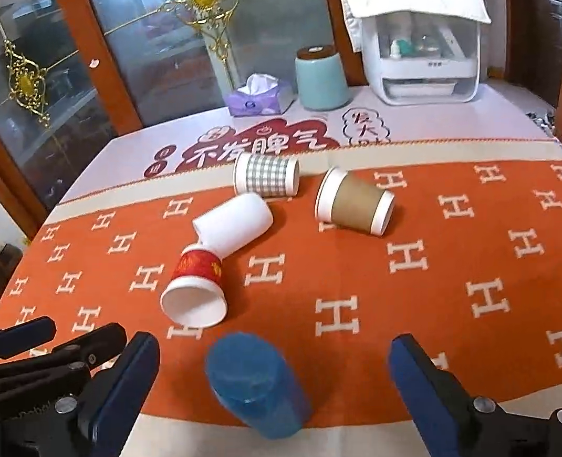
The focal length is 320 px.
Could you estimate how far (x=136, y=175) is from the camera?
0.70m

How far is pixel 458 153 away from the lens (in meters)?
0.51

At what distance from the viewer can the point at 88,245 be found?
1.774 ft

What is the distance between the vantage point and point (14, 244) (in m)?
1.32

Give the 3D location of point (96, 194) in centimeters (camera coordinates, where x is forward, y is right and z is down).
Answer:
(68.2, -43.9, -8.8)

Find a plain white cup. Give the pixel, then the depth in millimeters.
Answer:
[234, 224], 414 millimeters

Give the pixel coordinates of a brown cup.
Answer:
(354, 202)

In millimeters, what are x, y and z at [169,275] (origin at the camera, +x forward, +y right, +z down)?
(436, -158, 66)

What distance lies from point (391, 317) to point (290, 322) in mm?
111

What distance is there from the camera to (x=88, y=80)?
35.38 inches

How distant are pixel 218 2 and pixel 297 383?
0.89 meters

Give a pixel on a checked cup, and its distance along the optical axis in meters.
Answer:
[266, 174], 0.473 meters

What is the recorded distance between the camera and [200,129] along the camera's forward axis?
2.643ft

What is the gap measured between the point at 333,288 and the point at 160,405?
0.24 metres

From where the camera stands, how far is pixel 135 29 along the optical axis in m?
0.74

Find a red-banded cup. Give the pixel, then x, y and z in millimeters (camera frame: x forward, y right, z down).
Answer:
[197,290], at (344, -93, 68)

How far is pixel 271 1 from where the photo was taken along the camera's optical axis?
71.9 cm

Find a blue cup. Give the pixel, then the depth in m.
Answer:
[255,387], 0.200 m

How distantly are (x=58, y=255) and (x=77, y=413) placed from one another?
2.044 feet

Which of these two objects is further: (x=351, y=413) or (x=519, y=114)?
(x=519, y=114)

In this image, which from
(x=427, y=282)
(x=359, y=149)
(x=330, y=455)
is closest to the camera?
(x=330, y=455)

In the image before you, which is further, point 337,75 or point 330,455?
point 337,75
